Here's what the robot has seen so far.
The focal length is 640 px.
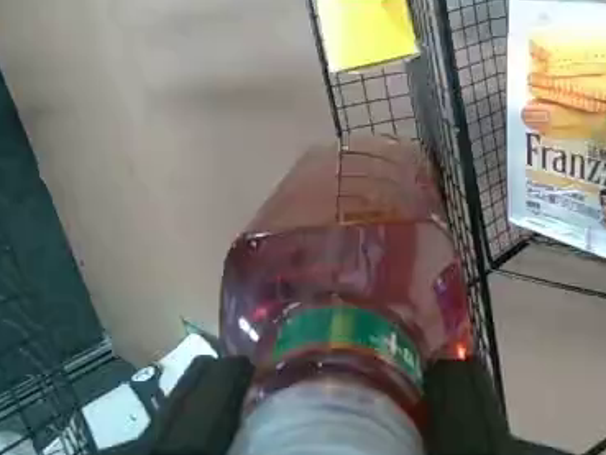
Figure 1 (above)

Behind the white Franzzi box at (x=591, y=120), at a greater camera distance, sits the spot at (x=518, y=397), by 22 cm.
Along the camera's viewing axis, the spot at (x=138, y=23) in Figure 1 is 88 cm out.
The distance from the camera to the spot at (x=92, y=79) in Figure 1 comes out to 110 cm.
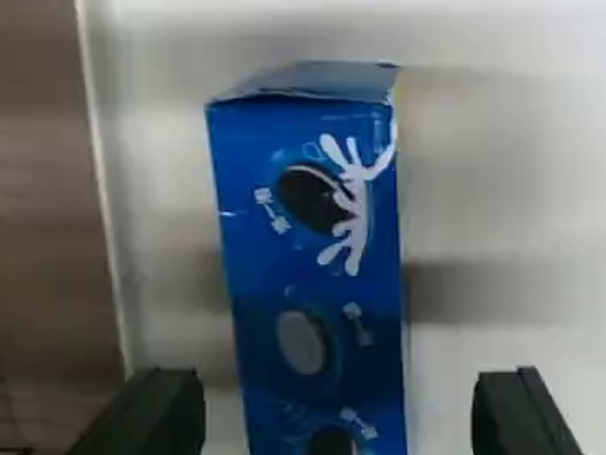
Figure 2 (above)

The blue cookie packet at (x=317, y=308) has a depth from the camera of 19 cm.
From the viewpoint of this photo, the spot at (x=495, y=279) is 24 cm away.
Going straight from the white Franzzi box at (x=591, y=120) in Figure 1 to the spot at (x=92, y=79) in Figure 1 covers 93 cm.
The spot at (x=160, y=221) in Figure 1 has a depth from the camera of 112 cm.
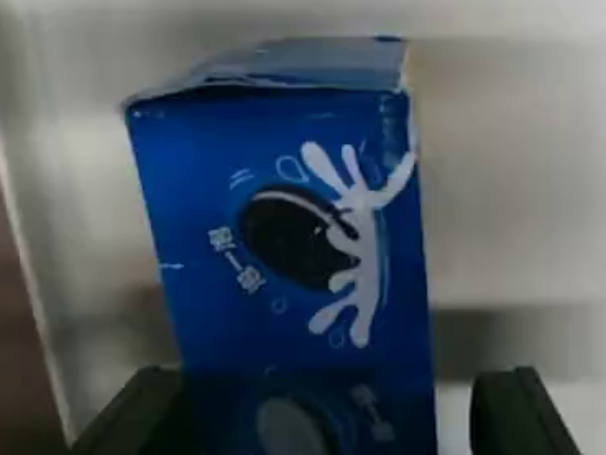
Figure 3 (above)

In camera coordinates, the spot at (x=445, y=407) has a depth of 20 cm.
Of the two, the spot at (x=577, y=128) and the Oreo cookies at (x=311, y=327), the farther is the spot at (x=577, y=128).
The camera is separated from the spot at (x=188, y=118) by 11 cm.
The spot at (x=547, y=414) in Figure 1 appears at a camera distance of 55 cm.
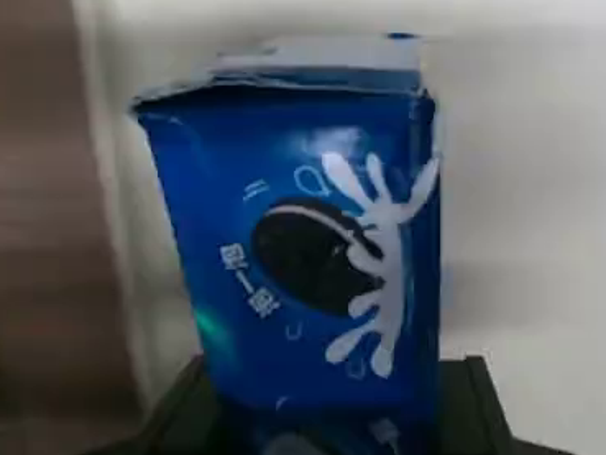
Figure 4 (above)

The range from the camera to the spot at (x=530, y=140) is 20 cm.
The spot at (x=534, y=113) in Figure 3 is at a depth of 16 cm.
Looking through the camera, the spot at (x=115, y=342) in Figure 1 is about 171 cm away.
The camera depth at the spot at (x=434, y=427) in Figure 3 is 13 cm.
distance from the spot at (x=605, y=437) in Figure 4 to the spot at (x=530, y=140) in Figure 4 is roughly 12 cm
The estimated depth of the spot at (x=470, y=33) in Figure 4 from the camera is 20 cm.
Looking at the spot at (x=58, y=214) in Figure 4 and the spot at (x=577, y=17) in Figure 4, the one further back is the spot at (x=58, y=214) in Figure 4.
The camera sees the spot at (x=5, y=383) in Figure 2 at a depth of 31 cm.
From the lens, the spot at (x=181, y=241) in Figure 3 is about 12 cm away.
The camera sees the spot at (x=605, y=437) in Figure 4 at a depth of 24 cm.
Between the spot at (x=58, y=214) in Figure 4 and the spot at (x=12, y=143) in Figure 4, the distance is 3 cm.
